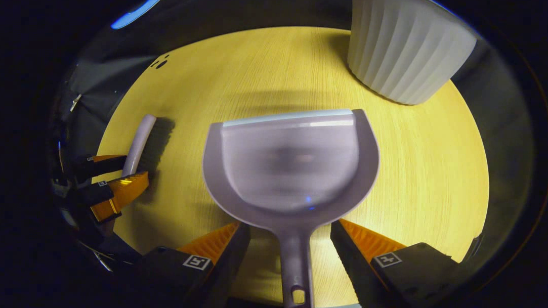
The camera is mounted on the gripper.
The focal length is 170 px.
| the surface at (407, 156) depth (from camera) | 18.8 cm |
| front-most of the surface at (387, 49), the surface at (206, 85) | the surface at (387, 49) |
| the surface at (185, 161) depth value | 25.3 cm |
